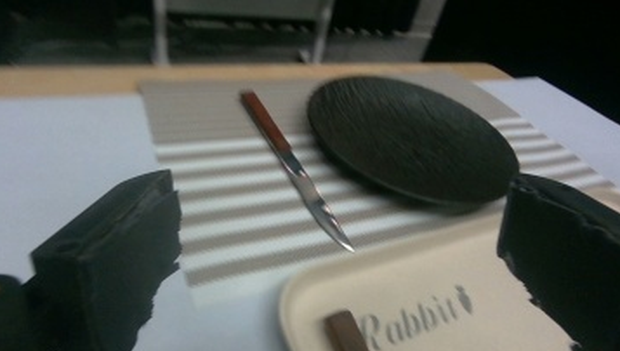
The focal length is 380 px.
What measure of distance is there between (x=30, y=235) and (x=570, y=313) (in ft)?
0.856

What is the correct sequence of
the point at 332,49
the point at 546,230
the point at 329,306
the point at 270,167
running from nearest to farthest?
1. the point at 546,230
2. the point at 329,306
3. the point at 270,167
4. the point at 332,49

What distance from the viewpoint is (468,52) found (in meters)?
1.481

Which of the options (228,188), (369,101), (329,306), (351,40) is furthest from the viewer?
(351,40)

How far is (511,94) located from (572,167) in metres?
0.173

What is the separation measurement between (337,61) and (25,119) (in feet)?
6.414

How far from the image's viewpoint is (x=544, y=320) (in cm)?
24.8

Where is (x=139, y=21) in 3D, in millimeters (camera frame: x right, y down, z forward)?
(-864, -780, 1894)

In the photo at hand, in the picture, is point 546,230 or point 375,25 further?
point 375,25

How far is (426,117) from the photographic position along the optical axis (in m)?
0.414

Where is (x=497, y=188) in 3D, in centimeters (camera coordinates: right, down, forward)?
(16.0, 1.1, 32.3)

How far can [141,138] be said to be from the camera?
307mm

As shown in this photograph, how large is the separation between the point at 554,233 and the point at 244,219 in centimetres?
20.9

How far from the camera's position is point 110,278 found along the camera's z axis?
0.215 feet

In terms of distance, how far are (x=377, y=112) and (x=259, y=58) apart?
167.4 cm

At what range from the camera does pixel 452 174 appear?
0.343 meters

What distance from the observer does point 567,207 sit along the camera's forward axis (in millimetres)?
77

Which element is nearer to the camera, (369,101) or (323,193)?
(323,193)

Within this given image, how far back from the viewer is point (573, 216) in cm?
7.5

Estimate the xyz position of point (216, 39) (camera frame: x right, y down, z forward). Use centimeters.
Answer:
(-50.3, -72.9, 201.1)

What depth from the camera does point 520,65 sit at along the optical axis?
1.259m

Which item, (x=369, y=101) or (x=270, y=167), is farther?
(x=369, y=101)

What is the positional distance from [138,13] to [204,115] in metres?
1.843
